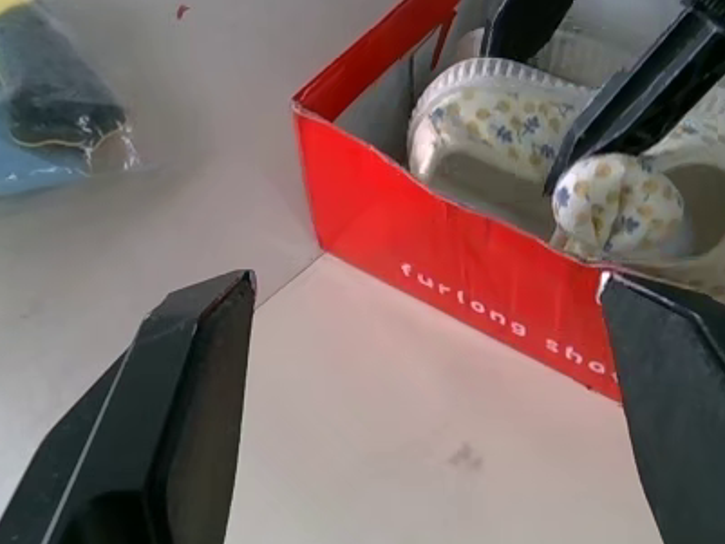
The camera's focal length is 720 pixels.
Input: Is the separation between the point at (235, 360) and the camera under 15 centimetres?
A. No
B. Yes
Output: B. Yes
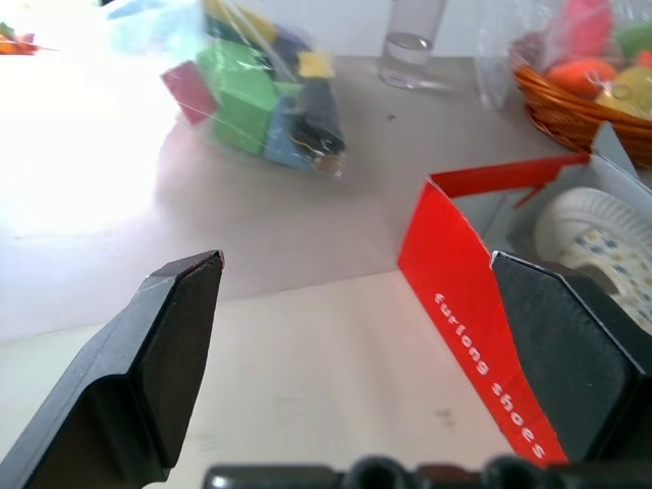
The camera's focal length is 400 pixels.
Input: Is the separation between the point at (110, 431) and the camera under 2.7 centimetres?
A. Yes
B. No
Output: B. No
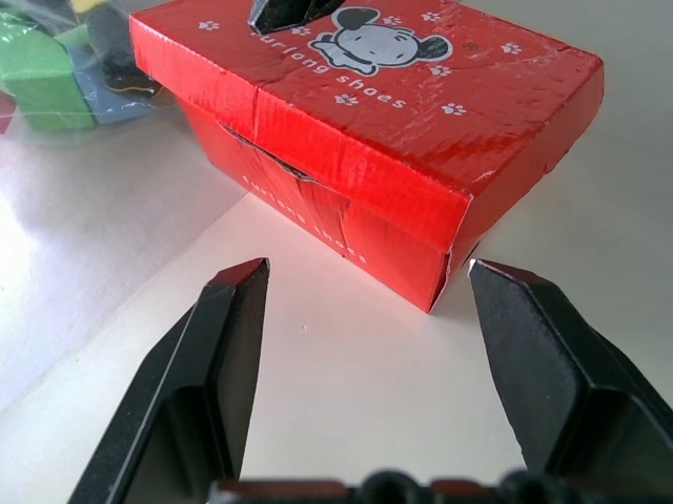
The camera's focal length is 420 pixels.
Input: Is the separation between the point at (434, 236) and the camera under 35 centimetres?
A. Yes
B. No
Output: A. Yes
